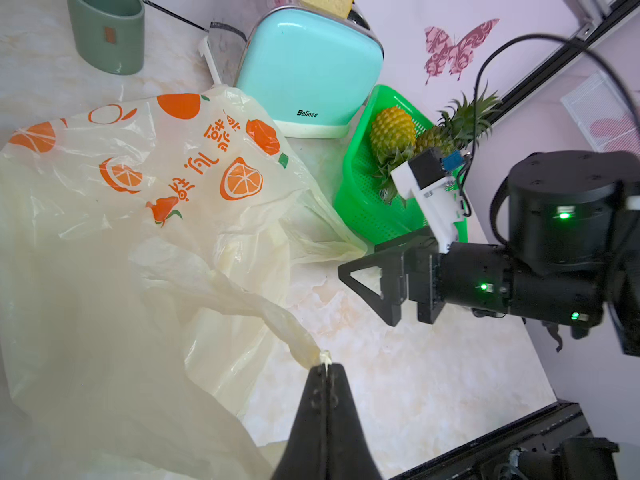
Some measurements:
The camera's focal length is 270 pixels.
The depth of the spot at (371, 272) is 272 mm.
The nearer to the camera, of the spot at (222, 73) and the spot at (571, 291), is the spot at (571, 291).
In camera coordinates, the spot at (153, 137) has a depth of 300 mm.
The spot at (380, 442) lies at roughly 351 mm from the camera.
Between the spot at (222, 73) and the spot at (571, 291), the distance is 476 mm.
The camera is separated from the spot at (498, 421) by 472 mm.
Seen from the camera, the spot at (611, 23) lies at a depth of 600 mm.
